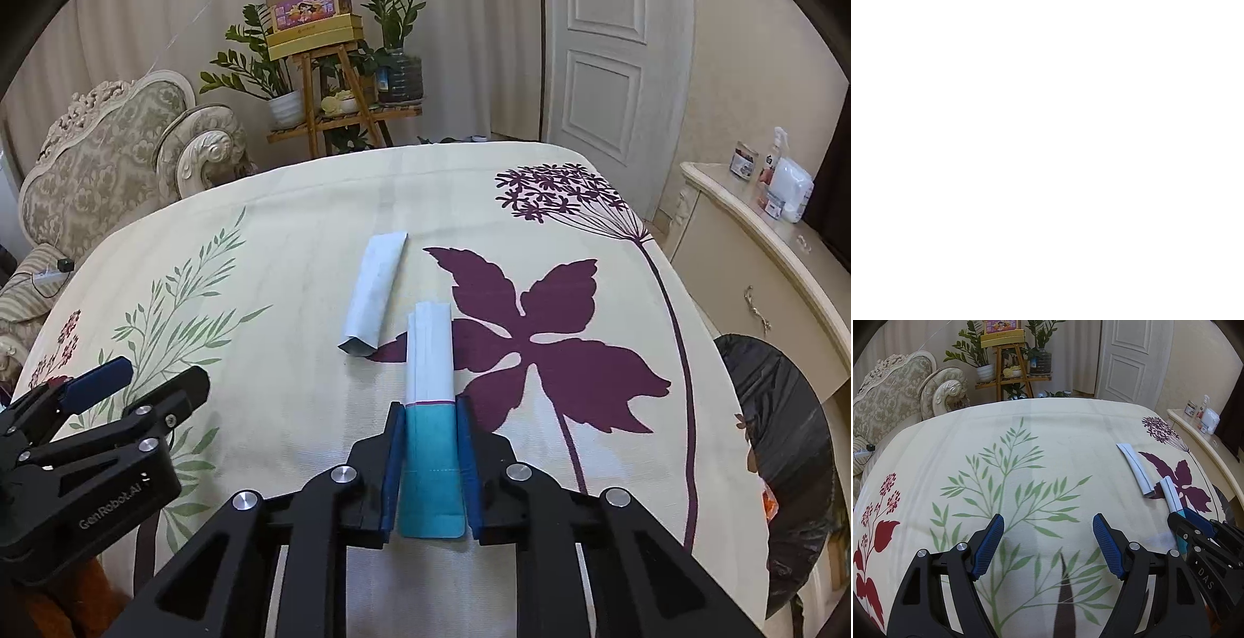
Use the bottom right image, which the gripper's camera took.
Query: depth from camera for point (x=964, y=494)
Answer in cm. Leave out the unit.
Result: 15
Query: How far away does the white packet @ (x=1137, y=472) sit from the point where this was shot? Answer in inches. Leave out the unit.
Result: 6
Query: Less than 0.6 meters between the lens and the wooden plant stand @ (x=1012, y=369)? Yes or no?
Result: No.
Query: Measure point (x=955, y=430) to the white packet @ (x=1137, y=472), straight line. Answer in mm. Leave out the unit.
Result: 300
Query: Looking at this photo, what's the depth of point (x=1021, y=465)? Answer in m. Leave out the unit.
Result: 0.17
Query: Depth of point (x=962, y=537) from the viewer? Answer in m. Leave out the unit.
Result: 0.12
